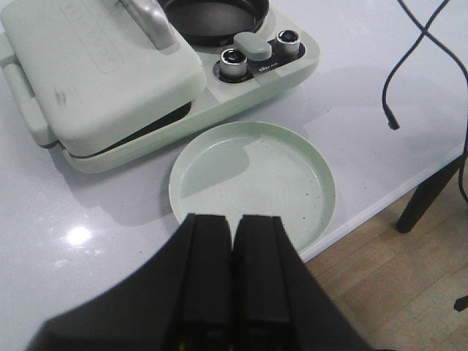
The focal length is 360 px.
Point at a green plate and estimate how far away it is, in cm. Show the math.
Location: (241, 168)
Endpoints: (176, 161), (334, 199)
Apparent size = sqrt((334 - 176)^2 + (199 - 161)^2) = 163 px
Physical size: about 18.4 cm
Depth = focal length * physical size / apparent size = 360 * 18.4 / 163 = 40.6 cm
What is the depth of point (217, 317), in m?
0.074
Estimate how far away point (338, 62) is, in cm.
56.0
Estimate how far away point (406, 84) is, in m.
0.534
